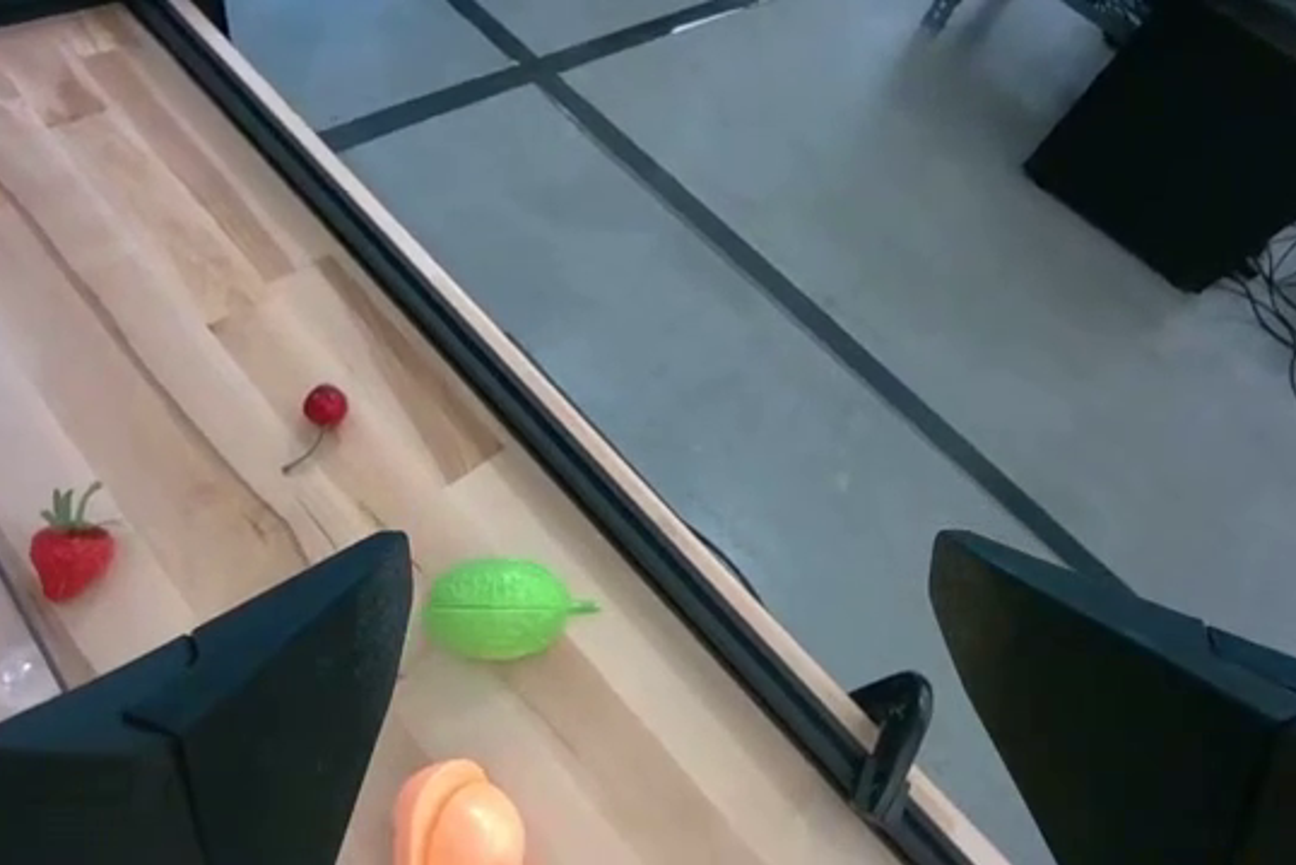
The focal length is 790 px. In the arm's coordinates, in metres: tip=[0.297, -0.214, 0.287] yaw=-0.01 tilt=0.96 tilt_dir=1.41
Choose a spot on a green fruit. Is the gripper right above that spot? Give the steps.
Green fruit: at (497, 613)
Where the gripper would land: (507, 815)
Gap right in the picture ≈ -0.012 m
Gap up in the picture ≈ 0.084 m
Picture right, in the arm's axes = (cos(yaw), sin(yaw)) = (cos(-0.01), sin(-0.01)) = (1.000, -0.010)
Picture up, in the arm's axes = (-sin(yaw), cos(yaw)) = (0.010, 1.000)
Move = gap right × picture right + gap up × picture up = -0.012 × (1.000, -0.010) + 0.084 × (0.010, 1.000) = (-0.011, 0.084) m
Target = tip + move = (0.297, -0.214) + (-0.011, 0.084) = (0.286, -0.130) m
Distance to move = √((-0.011)² + 0.084²) = 0.085 m
Lined up (within 0.02 m)? 0.085 ≥ 0.02, so no
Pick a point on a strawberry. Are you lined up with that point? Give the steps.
Strawberry: at (71, 543)
Where the gripper would land: (507, 815)
Gap right in the picture ≈ -0.202 m
Gap up in the picture ≈ 0.103 m
Picture right, in the arm's axes = (cos(yaw), sin(yaw)) = (cos(-0.01), sin(-0.01)) = (1.000, -0.010)
Picture up, in the arm's axes = (-sin(yaw), cos(yaw)) = (0.010, 1.000)
Move = gap right × picture right + gap up × picture up = -0.202 × (1.000, -0.010) + 0.103 × (0.010, 1.000) = (-0.201, 0.105) m
Target = tip + move = (0.297, -0.214) + (-0.201, 0.105) = (0.096, -0.109) m
Distance to move = √((-0.201)² + 0.105²) = 0.227 m
Lined up (within 0.02 m)? 0.227 ≥ 0.02, so no
